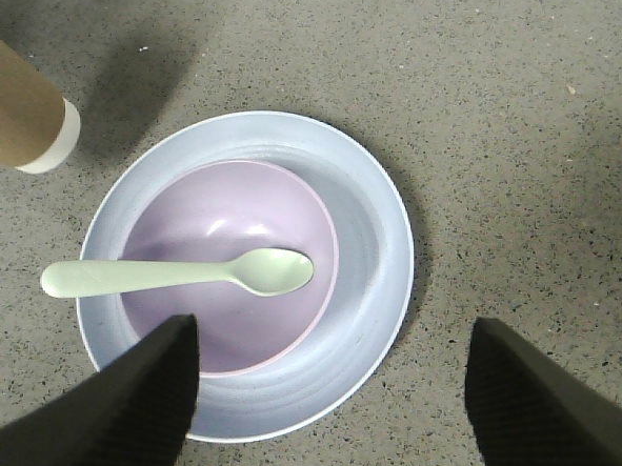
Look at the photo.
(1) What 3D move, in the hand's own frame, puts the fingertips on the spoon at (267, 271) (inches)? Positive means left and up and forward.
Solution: [1.7, -3.2, 8.1]
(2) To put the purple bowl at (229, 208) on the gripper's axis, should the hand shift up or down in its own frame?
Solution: down
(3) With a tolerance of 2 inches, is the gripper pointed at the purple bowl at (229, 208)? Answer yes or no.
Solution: no
